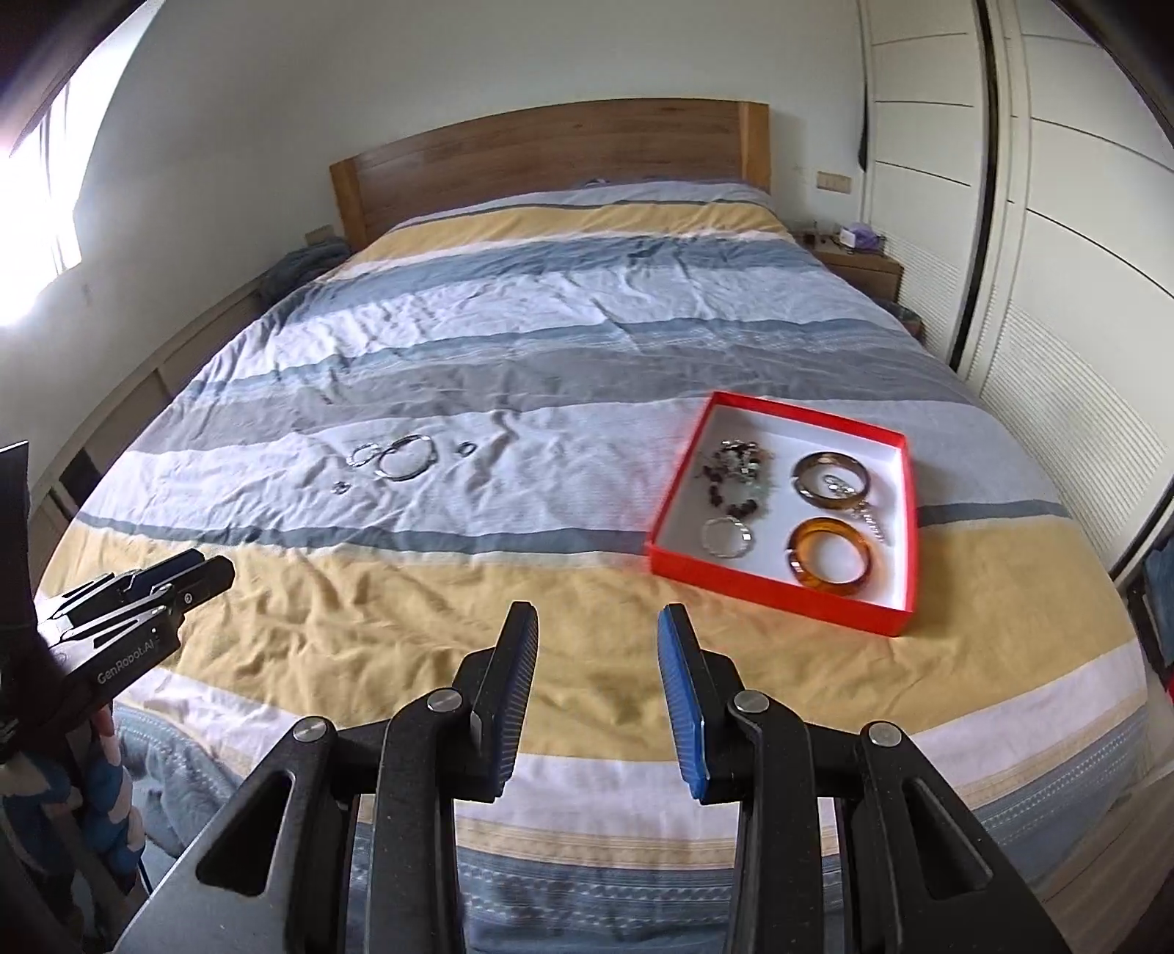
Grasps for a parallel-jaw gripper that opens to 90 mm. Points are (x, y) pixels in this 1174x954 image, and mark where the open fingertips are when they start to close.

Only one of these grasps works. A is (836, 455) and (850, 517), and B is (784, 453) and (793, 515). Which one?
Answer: A

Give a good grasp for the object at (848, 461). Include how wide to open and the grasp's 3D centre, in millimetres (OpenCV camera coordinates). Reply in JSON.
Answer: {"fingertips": [[786, 466], [873, 499]], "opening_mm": 90, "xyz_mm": [214, -16, 378]}

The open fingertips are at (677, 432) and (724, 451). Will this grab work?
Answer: Yes

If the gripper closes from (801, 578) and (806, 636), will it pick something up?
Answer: Yes

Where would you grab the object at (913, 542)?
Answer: [[882, 495], [919, 507]]

